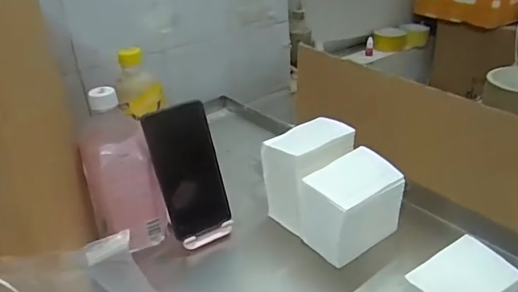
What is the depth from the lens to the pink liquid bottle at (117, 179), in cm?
53.8
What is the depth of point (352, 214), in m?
0.50
